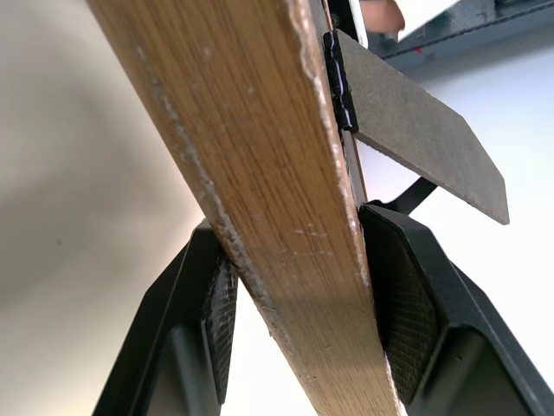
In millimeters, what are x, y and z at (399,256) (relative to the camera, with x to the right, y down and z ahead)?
(25, 10, 68)

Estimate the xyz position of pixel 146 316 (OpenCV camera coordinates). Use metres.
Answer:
(-0.022, 0.019, 0.060)

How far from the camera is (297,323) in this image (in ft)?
0.250

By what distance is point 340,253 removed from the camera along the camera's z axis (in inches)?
2.50

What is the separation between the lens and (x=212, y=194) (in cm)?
6.2

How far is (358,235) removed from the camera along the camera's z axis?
0.063m

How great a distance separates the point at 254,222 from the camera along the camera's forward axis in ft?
0.207

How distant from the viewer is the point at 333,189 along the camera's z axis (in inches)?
2.34

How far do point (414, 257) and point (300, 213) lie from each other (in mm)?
23

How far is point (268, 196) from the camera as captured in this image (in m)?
0.061

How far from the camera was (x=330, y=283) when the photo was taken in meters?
0.067

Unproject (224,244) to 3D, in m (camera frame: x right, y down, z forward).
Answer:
(-0.009, 0.007, 0.067)

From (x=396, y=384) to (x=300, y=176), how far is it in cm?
5.2

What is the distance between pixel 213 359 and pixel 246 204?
29 millimetres

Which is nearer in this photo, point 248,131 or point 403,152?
point 248,131

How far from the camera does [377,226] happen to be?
7.6 cm

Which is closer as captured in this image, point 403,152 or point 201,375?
point 201,375

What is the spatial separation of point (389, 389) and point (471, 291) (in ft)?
0.152

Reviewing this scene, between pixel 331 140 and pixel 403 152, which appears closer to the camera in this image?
pixel 331 140

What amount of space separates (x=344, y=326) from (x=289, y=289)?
16mm

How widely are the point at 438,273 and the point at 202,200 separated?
0.045 m
